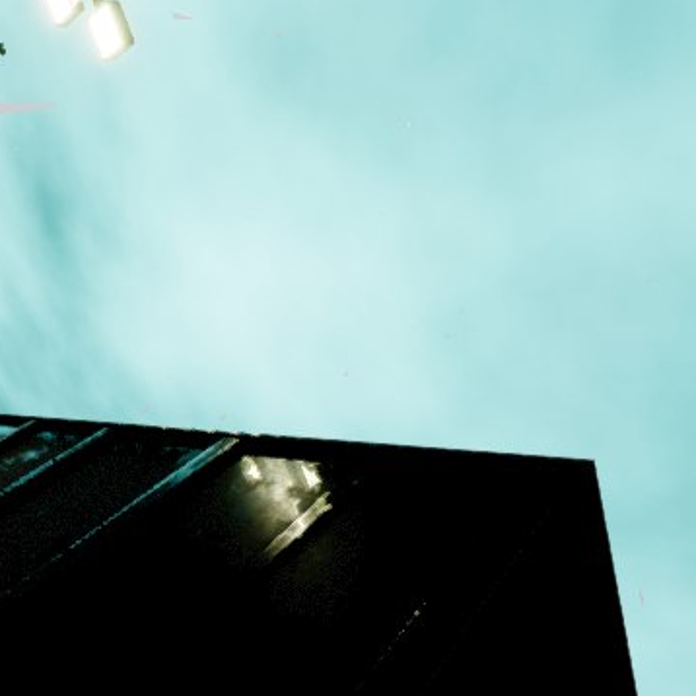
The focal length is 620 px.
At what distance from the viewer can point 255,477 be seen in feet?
8.39

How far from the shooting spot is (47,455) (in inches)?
145

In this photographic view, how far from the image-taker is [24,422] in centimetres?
447

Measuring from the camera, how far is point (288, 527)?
2039 millimetres

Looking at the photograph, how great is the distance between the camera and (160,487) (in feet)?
8.35

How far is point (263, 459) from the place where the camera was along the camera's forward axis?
2704 mm

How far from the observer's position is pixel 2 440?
4060mm

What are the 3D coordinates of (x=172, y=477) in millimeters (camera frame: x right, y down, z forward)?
(-782, 575, 2605)

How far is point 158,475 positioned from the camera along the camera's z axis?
2.88 meters

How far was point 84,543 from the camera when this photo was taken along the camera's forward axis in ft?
7.36
